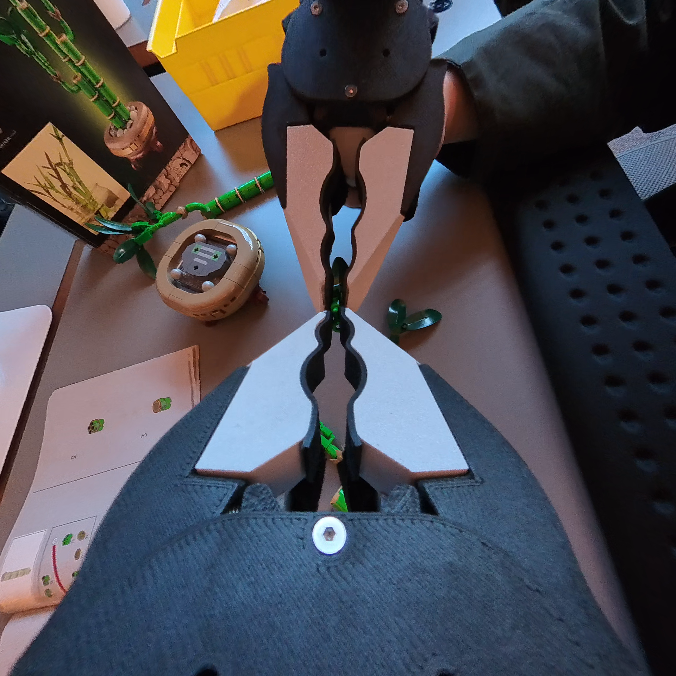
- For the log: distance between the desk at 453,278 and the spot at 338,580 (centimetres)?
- Taking depth into account, the desk at 453,278 and the spot at 338,580 are 25.2 cm apart.
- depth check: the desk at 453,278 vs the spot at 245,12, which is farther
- Given the desk at 453,278 and the spot at 245,12, the farther one from the lens is the spot at 245,12.
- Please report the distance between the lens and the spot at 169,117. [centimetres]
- The spot at 169,117 is at a depth of 34.9 cm.
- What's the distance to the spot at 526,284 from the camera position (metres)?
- The depth of the spot at 526,284 is 0.228 m.
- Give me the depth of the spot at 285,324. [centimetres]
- Looking through the camera, the spot at 285,324 is about 27.5 cm away.
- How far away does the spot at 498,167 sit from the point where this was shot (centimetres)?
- The distance between the lens and the spot at 498,167 is 25.4 cm.
